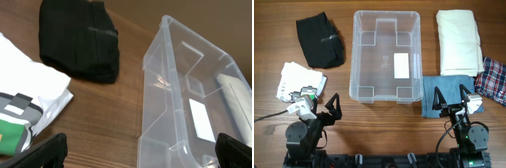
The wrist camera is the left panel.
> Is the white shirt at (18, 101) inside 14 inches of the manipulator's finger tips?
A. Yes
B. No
A
